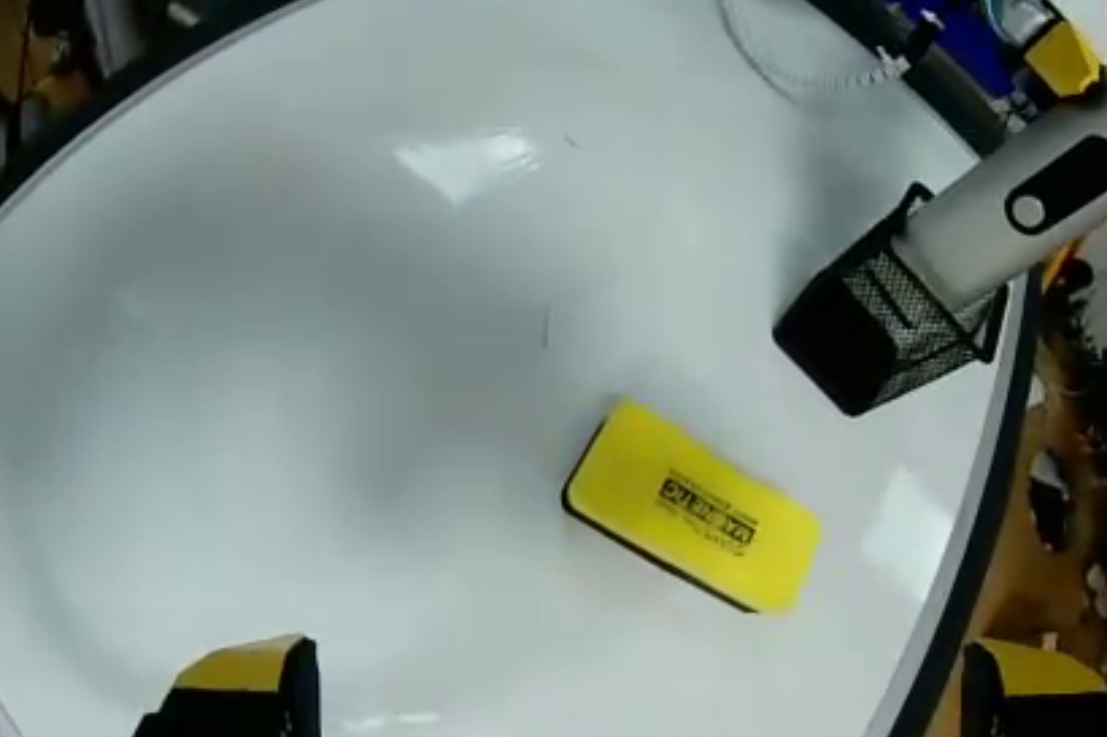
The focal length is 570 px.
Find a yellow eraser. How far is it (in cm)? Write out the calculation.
Location: (646, 484)
Opposite edges: (665, 569), (727, 462)
Span in pixels = sqrt((727 - 665)**2 + (569 - 462)**2) = 124 px
Actual span ~ 5.1 cm
Depth = focal length * actual span / span in pixels = 570 * 5.1 / 124 = 23.4 cm
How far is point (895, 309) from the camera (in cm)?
25.8
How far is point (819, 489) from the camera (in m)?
0.29
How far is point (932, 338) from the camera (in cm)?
24.2
